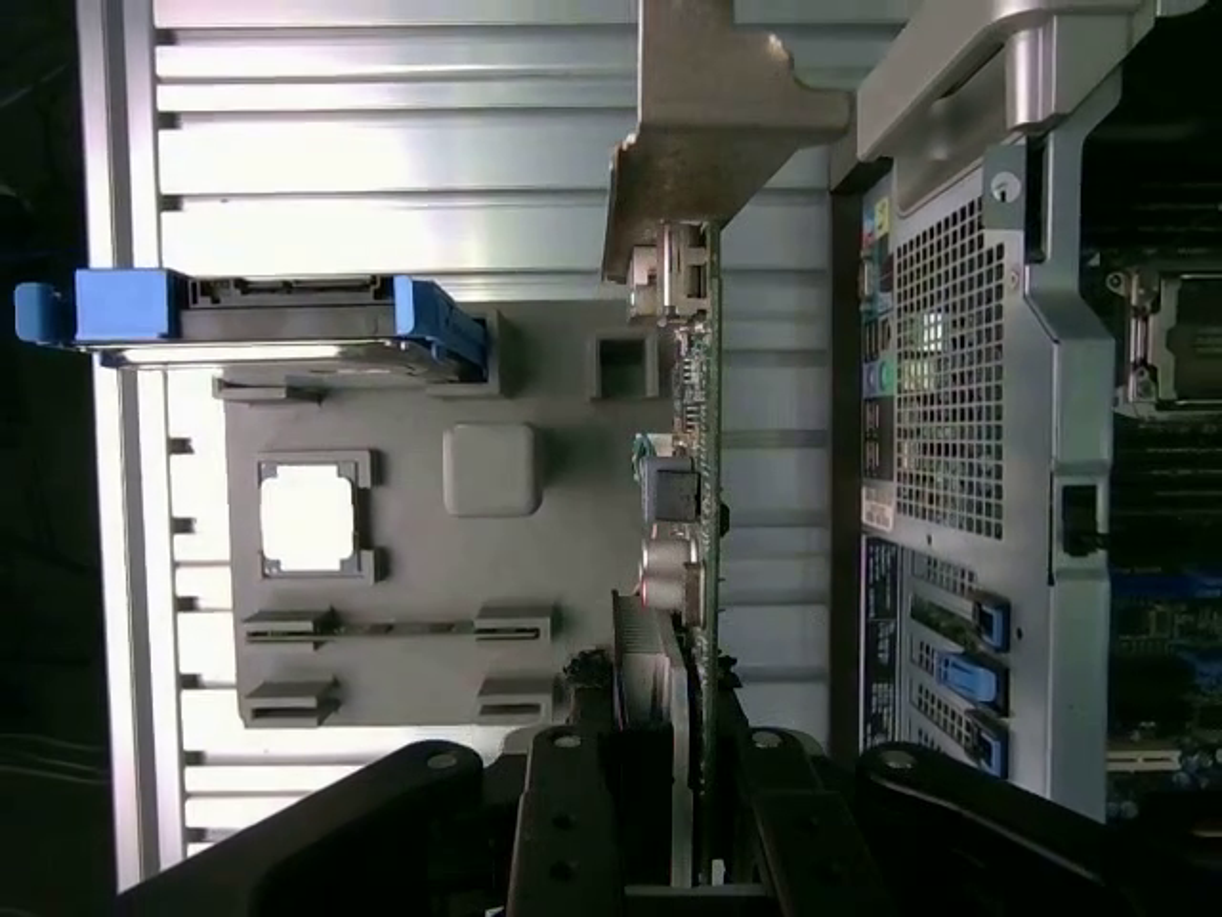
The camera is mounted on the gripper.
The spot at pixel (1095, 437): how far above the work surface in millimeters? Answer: It's 155 mm up.
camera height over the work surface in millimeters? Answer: It's 365 mm up.
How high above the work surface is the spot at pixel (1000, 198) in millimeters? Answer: It's 141 mm up.
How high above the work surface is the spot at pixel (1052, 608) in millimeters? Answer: It's 154 mm up.
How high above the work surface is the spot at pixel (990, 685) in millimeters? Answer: It's 125 mm up.
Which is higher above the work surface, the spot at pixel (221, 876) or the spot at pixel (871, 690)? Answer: It's the spot at pixel (221, 876).
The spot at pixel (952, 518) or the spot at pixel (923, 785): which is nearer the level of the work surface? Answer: The spot at pixel (952, 518) is lower.
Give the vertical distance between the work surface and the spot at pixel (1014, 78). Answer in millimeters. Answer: It's 146 mm up.
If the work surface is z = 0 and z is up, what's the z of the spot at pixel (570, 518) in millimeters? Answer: It's 0 mm up.
